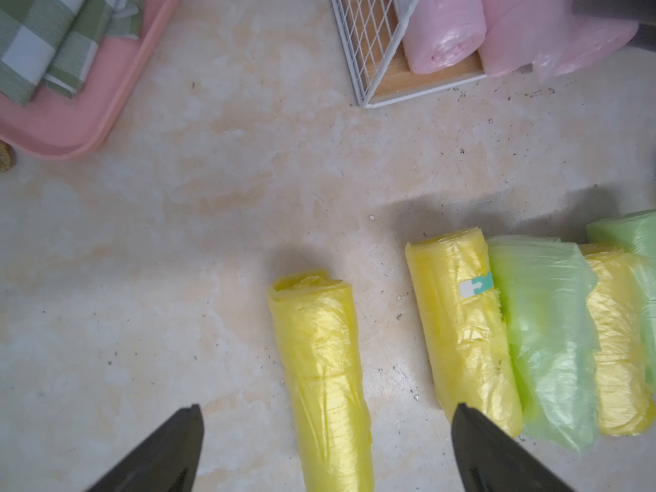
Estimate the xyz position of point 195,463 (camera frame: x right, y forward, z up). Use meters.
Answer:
(-0.043, 0.084, -0.065)

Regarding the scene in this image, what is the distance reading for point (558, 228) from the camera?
0.241 metres

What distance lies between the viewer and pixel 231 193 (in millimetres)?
203

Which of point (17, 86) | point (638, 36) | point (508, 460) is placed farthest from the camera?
point (638, 36)

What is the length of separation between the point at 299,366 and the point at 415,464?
144mm

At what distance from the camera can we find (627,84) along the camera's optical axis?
25.1cm

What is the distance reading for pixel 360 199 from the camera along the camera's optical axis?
217 millimetres

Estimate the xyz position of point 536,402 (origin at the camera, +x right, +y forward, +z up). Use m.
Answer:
(0.134, 0.177, -0.095)

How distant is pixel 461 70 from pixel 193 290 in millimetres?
246

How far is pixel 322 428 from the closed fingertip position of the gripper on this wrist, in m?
0.089

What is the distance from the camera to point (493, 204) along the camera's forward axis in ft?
0.763

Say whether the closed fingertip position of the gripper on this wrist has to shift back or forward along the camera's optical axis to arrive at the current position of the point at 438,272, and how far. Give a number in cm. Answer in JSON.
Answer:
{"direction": "forward", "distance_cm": 8.7}

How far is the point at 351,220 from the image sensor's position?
0.707ft

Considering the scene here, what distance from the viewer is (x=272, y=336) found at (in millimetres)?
206

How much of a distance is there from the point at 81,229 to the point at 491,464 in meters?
0.253

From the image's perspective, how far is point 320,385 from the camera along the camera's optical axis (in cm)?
16.3

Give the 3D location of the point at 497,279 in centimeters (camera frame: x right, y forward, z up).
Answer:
(11.3, 18.7, -2.2)

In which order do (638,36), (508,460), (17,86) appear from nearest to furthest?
1. (508,460)
2. (17,86)
3. (638,36)

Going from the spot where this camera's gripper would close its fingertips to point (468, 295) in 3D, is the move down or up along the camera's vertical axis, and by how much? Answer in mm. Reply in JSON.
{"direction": "up", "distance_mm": 25}

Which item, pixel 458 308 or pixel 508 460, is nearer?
pixel 508 460

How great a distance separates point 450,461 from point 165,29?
381 mm

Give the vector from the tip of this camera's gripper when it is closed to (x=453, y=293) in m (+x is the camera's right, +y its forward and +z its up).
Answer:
(0.083, 0.086, 0.026)

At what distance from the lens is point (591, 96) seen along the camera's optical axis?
0.246m

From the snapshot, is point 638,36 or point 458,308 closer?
point 458,308

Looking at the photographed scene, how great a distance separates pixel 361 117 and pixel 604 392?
0.254 metres

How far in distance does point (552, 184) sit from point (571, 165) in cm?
2.3

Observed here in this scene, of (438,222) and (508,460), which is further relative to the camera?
(438,222)
